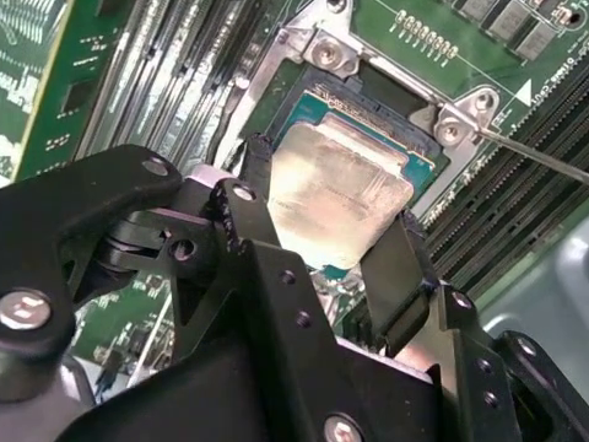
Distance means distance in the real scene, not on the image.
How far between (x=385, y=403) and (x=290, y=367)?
0.075 feet

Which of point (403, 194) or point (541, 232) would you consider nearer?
point (403, 194)

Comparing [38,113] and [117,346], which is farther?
[117,346]

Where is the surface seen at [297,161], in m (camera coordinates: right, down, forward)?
(0.001, -0.017, 0.139)

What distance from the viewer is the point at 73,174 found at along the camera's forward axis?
0.291 feet

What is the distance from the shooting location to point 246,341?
0.078 m

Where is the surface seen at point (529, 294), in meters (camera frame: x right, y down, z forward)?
(0.091, 0.028, 0.187)

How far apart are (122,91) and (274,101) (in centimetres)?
4.7

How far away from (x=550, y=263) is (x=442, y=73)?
88 millimetres

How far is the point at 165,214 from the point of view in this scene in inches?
3.93

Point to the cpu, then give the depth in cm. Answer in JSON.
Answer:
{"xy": [340, 194], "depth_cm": 14.4}

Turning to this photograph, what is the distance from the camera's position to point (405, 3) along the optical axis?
0.453ft

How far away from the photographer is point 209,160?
0.542 ft

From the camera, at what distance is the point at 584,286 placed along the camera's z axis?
0.554ft

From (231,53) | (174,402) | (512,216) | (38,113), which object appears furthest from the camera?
(512,216)

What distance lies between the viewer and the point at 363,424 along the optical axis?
0.212 ft

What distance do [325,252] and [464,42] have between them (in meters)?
0.075

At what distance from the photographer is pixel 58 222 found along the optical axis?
7.6 cm
